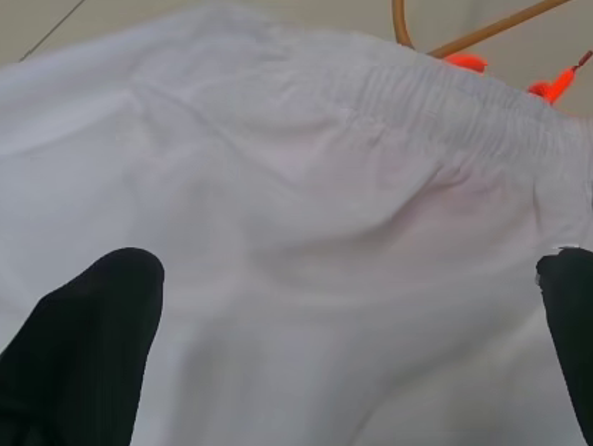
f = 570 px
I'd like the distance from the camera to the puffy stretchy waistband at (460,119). 22.9 centimetres.
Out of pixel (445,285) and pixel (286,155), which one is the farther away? Pixel (286,155).
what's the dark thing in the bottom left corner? It's a black finger of the gripper.
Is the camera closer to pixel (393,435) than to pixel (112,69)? Yes.
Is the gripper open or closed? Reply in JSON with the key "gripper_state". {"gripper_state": "open"}
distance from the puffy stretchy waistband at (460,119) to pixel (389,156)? 3.4 centimetres.
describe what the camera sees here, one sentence A white garment with a gathered elastic waistband fills most of the view between two black gripper fingers, with a tan curved rod and some bright orange bits behind it on a pale surface.
